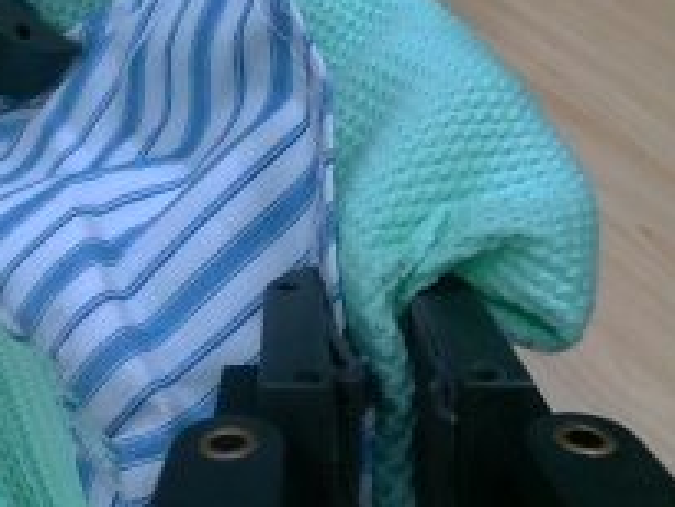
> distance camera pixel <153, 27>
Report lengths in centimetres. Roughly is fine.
Approx. 12 cm
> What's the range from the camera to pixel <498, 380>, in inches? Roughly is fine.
Approx. 3 in
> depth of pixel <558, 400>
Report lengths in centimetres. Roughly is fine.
Approx. 27 cm
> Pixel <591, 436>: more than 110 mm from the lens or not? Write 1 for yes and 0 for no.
0
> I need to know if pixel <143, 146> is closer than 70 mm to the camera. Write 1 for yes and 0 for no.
0
